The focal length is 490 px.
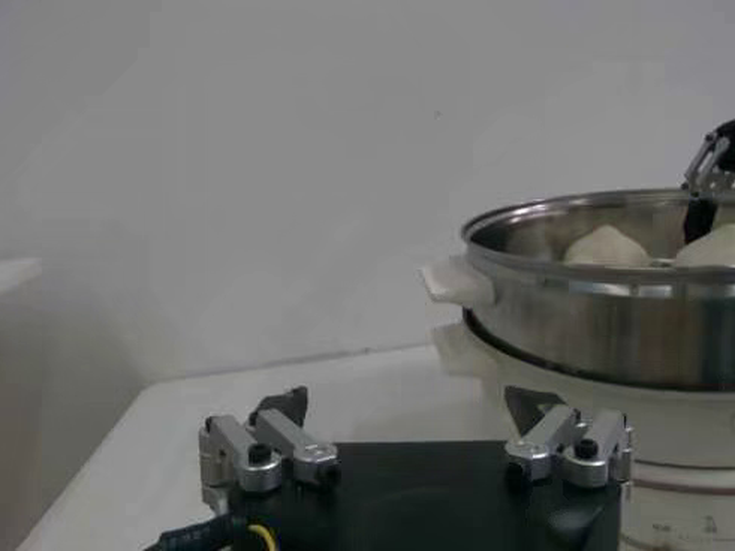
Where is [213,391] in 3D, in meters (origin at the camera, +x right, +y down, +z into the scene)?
(-0.205, 0.154, 0.659)

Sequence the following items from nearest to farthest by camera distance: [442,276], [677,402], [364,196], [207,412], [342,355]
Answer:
1. [677,402]
2. [442,276]
3. [207,412]
4. [364,196]
5. [342,355]

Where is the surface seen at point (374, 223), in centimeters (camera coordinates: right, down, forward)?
(1.1, -7.0, 67.5)

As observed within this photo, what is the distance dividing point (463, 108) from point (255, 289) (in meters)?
0.37

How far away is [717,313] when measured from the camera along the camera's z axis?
25.3 cm

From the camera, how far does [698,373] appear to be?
26.5 centimetres

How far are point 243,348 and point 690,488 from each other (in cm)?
56.4

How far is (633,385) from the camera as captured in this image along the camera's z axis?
27.8cm

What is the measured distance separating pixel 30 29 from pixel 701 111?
2.822ft

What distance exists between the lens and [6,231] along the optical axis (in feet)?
2.11

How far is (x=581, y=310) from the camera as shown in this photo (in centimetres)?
28.7

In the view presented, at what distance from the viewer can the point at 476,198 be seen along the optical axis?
67.6 cm

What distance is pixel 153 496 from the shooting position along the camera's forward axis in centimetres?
47.3

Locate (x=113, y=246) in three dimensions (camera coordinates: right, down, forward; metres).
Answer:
(-0.336, -0.038, 0.657)

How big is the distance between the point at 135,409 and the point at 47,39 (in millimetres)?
460

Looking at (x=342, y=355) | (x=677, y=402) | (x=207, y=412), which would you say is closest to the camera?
(x=677, y=402)

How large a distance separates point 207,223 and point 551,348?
494 mm

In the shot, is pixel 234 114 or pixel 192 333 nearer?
pixel 234 114

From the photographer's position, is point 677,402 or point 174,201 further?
point 174,201

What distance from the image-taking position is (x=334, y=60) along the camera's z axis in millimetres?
617

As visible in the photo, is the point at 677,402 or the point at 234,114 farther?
the point at 234,114

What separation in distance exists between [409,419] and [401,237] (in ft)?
0.84

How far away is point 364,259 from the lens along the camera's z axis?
0.69 meters
